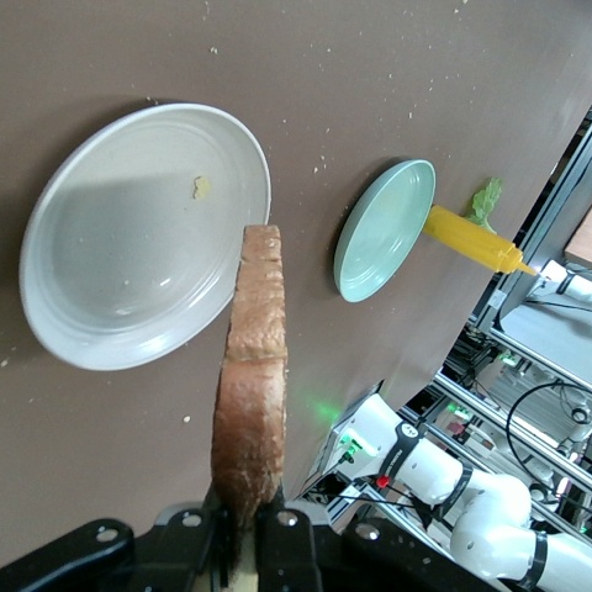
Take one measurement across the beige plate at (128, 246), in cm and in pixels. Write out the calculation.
True span ≈ 19.4 cm
Edge pixels: (80, 367), (200, 105)
Apparent span = sqrt((200 - 80)^2 + (367 - 105)^2) = 288 px
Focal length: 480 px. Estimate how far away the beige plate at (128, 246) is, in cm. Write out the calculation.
Depth = focal length * true span / apparent span = 480 * 19.4 / 288 = 32.3 cm
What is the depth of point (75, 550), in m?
0.10
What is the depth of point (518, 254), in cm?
67.4
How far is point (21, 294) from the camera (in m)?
0.27
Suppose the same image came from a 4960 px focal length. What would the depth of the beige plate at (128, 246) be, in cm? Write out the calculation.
Depth = focal length * true span / apparent span = 4960 * 19.4 / 288 = 334.1 cm
